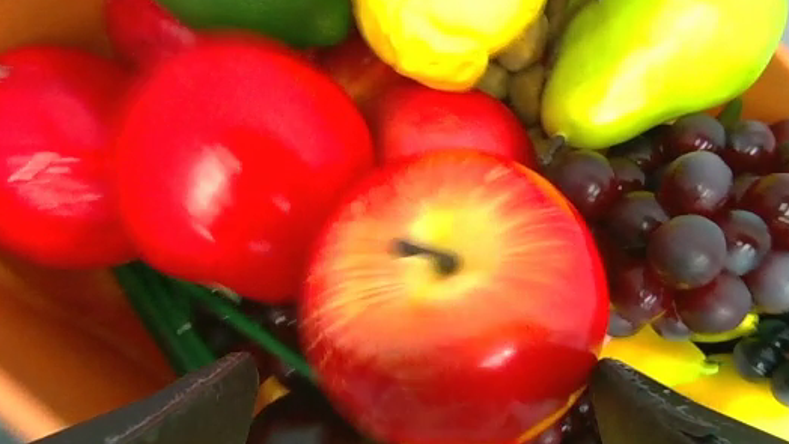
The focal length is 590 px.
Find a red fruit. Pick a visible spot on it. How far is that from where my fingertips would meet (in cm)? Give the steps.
Where the fingertips would meet: pixel (423, 375), depth ≈ 14.9 cm
Red fruit: pixel (32, 112), depth ≈ 18.1 cm
Forward = object depth − fingertip depth = 18.1 − 14.9 = 3.2 cm
Right of the fingertips ≈ -12.2 cm
Down from the fingertips ≈ -7.8 cm
Straight-line distance = √(forward² + right² + down²) = √(3.2² + (-12.2)² + (-7.8)²) = 14.8 cm
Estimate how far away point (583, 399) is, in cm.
29.8
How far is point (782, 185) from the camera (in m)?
0.18
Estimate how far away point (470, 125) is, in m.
0.19
